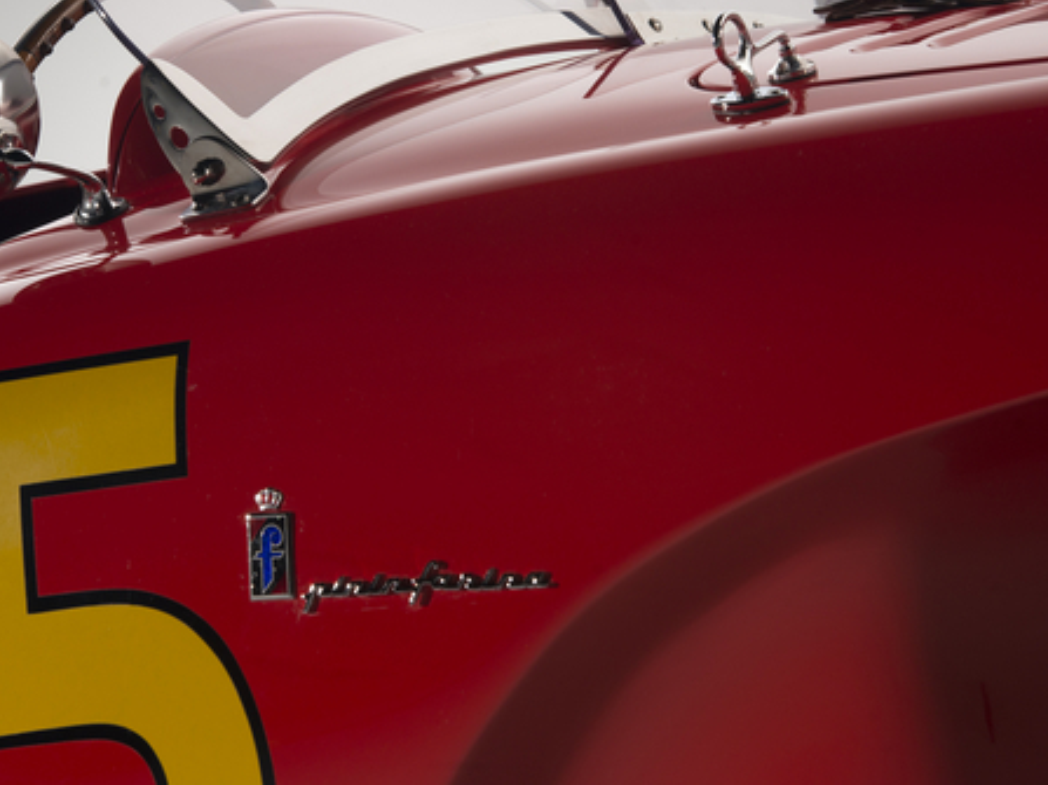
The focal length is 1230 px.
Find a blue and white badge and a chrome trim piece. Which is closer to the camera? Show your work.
Blue and white badge: at (270, 549), depth ≈ 59.7 cm
Chrome trim piece: at (198, 146), depth ≈ 77.6 cm
Depths: 59.7 < 77.6
Closer: blue and white badge
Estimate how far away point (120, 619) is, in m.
0.617
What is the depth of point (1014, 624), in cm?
52.2
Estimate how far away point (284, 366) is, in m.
0.611
